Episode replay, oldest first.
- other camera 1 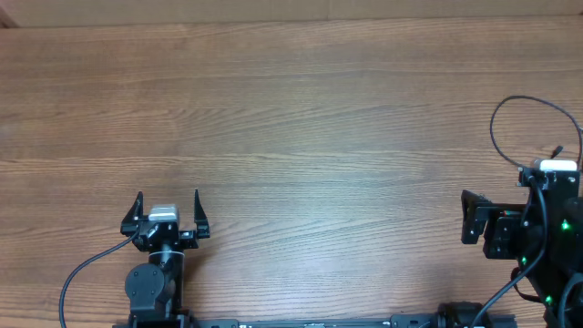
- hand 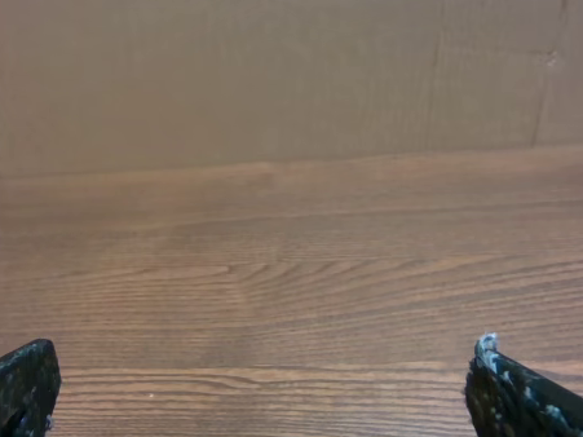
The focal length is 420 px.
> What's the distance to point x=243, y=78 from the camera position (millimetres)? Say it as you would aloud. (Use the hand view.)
five hundred seventy millimetres
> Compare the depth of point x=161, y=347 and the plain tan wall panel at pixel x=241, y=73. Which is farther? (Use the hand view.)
the plain tan wall panel at pixel x=241, y=73
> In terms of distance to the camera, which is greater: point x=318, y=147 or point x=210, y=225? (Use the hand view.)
point x=318, y=147
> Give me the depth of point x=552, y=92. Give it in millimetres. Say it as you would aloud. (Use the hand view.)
five hundred seventy-three millimetres
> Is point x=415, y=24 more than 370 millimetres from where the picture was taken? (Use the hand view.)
yes
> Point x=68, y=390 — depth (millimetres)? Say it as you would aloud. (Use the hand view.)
two hundred ninety-five millimetres
